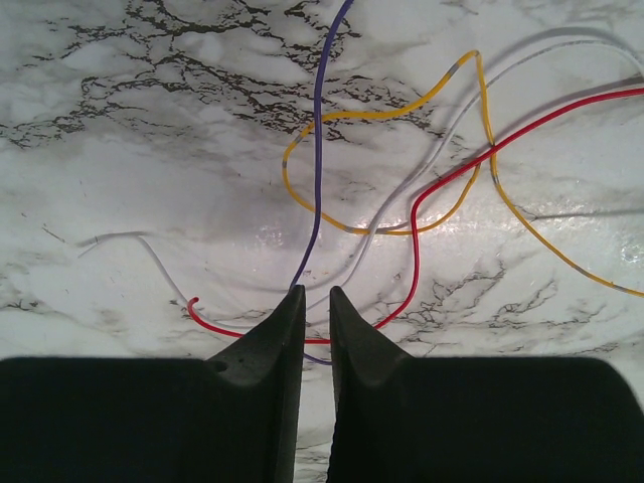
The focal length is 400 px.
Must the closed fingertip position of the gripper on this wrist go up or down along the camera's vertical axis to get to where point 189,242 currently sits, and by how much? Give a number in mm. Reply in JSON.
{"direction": "up", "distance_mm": 18}

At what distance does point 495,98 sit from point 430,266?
70 mm

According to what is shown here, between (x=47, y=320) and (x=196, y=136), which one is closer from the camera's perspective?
(x=196, y=136)

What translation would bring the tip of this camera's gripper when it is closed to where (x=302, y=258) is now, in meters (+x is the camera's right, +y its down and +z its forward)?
(-0.002, -0.012, 0.015)

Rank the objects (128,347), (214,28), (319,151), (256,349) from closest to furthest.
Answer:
(256,349), (214,28), (319,151), (128,347)

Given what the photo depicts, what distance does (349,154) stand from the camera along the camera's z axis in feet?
0.46

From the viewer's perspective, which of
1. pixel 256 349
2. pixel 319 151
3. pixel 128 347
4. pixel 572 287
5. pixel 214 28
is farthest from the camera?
pixel 128 347

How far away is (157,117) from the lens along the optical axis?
0.436 ft

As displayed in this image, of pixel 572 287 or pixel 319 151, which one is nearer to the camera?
pixel 319 151

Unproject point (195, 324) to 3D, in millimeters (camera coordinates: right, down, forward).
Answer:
(-60, 39, 186)

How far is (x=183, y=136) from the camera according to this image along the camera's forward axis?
0.448ft

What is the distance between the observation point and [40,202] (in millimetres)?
151

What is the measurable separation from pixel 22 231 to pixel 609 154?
0.23m

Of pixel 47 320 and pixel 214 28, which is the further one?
pixel 47 320

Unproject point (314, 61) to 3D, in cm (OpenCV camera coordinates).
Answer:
(-0.2, -5.7, 12.3)

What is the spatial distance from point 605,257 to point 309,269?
0.408 ft

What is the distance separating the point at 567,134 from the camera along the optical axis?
0.444 feet

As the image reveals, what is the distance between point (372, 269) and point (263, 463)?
110 millimetres

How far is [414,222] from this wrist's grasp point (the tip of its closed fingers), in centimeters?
5.0

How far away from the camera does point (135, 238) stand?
16.0 centimetres

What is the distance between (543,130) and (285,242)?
4.03 inches

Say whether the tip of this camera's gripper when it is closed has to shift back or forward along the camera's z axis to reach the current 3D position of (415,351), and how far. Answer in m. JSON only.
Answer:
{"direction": "forward", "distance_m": 0.046}

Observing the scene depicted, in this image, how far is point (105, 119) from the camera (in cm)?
13.3

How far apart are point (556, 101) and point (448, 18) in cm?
4.7

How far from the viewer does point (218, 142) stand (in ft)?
0.45

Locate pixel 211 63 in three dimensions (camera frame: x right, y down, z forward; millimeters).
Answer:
(-35, -57, 124)

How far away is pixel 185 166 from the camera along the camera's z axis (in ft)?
0.47
